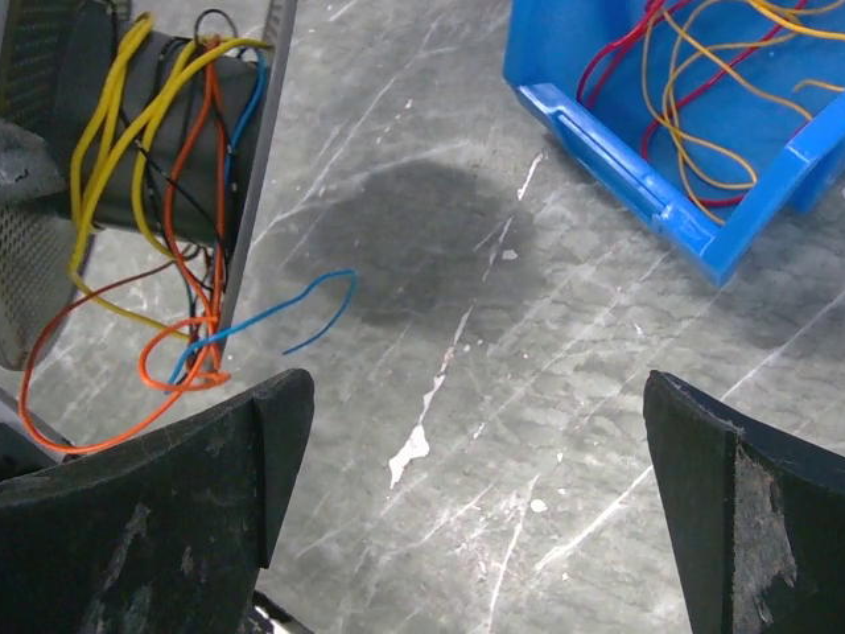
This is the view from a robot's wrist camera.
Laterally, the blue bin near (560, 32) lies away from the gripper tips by 3.5 cm right.
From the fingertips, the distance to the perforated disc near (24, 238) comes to 15.7 cm.
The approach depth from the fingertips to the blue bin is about 20.6 cm.
